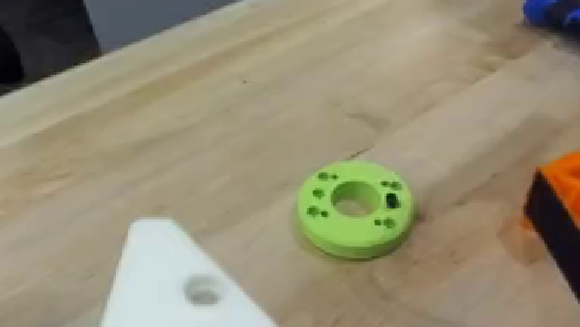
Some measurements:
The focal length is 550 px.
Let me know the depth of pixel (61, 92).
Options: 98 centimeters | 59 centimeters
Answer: 59 centimeters
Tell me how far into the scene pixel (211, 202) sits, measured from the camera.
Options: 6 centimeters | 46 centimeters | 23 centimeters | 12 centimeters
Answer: 46 centimeters
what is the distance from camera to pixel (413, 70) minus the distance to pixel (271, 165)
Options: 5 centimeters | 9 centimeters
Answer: 9 centimeters
